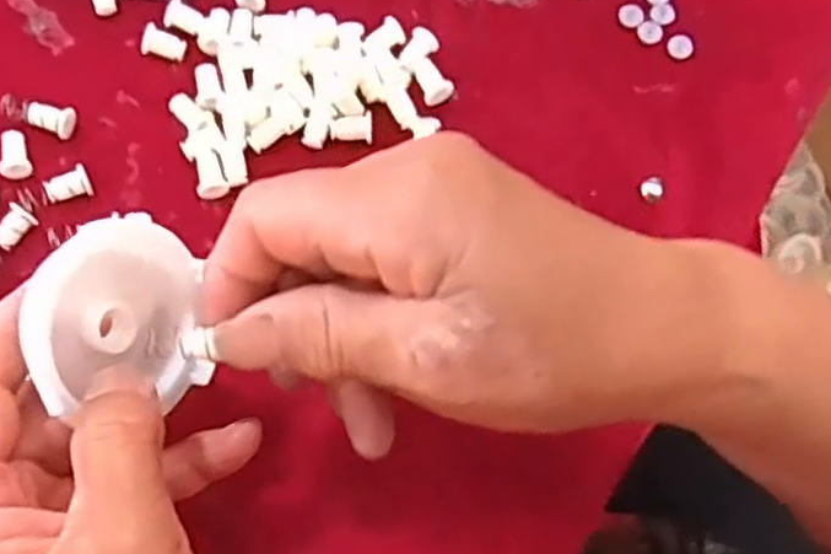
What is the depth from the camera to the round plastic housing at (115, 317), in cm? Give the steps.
Opposite edges: (161, 225), (162, 414)
Physical size across the view ≈ 5.2 cm
Size in pixels = √((162 − 161)² + (414 − 225)²) = 189 px
Focal length ≈ 850 px
Distance = focal length × physical size / size in pixels = 850 × 5.2 / 189 = 23.4 cm
